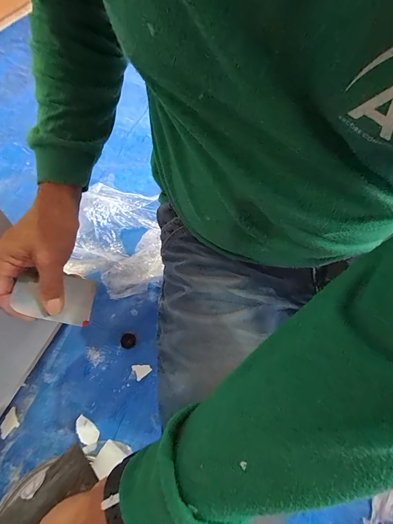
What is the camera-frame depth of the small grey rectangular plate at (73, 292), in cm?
32.8
